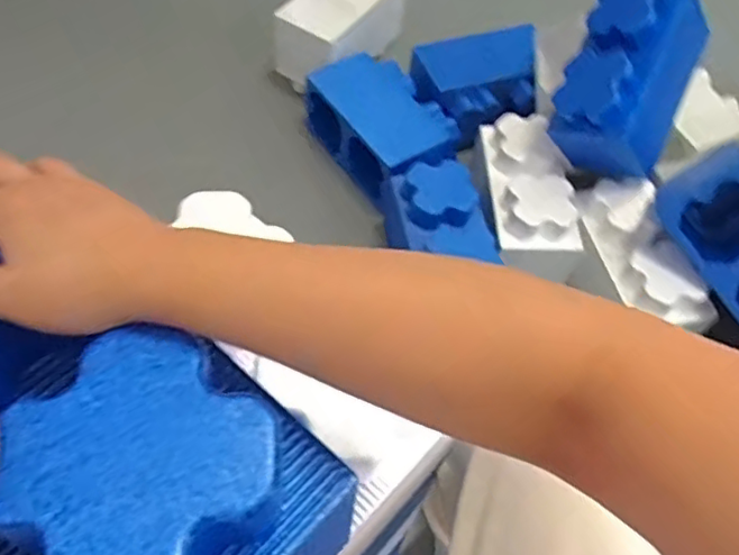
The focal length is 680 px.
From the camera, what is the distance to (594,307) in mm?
290

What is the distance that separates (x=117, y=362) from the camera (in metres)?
0.325

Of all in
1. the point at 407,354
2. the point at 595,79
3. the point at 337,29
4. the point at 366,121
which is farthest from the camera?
the point at 337,29

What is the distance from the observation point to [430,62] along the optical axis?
1435 mm

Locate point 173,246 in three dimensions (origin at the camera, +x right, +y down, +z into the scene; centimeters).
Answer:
(-9.6, -1.5, 33.4)

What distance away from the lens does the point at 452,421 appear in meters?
0.313

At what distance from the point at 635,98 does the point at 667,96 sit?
0.324ft

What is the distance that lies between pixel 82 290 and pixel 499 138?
1.069 metres

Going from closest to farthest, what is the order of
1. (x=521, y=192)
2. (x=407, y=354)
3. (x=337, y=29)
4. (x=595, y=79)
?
(x=407, y=354) < (x=595, y=79) < (x=521, y=192) < (x=337, y=29)

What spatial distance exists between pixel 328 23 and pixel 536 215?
27.37 inches

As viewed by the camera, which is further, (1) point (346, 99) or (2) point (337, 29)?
(2) point (337, 29)

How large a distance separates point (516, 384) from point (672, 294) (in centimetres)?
93.2

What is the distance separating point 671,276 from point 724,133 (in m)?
0.552

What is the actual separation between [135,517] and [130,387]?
6.0cm

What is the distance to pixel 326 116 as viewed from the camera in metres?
1.376

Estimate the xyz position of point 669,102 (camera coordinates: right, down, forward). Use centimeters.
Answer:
(51.2, -29.8, 116.1)

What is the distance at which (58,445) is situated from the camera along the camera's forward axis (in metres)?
0.304

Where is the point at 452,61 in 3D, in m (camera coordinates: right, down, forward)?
(0.173, -0.453, 1.429)

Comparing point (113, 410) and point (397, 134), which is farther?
point (397, 134)

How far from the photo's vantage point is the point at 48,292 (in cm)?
32.2

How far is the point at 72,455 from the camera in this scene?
0.302 m

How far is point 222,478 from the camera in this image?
30.0cm

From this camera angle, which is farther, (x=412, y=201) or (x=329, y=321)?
(x=412, y=201)
